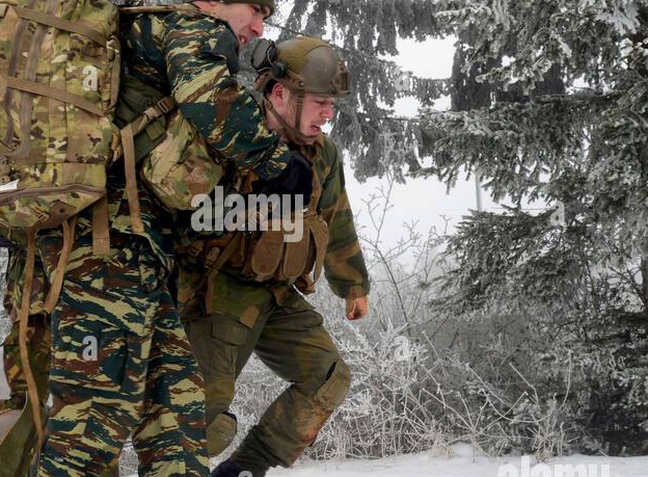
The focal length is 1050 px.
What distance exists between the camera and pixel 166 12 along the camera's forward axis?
3337 millimetres

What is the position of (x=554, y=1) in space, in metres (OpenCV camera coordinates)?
(1.44, -1.48, 6.74)

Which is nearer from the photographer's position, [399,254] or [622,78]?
[622,78]

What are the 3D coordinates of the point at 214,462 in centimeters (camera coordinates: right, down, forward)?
(-79, 161, 743)

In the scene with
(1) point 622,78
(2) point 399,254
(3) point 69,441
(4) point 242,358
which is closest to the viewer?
(3) point 69,441

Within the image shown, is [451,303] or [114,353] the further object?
[451,303]

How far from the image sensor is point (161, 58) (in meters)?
3.35

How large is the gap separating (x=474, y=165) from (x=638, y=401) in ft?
5.95

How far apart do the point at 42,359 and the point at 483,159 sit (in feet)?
13.5

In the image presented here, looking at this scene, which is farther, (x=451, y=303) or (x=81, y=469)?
(x=451, y=303)

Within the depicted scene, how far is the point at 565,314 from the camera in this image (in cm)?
788

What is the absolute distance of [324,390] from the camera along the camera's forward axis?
417 cm

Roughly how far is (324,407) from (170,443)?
1008 millimetres

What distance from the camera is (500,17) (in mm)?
6676

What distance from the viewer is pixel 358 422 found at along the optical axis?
24.3 ft

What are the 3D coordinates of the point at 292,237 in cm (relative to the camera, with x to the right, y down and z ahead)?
(-12, 0, 387)

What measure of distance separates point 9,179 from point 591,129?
4564 millimetres

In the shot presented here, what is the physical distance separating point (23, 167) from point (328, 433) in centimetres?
458

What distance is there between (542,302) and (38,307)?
473 centimetres

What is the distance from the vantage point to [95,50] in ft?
10.7

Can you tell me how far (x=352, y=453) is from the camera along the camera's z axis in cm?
740

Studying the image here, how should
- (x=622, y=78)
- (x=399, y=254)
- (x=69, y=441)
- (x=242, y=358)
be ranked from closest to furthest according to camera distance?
(x=69, y=441), (x=242, y=358), (x=622, y=78), (x=399, y=254)

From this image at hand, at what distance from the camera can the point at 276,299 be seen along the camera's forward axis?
4.04m
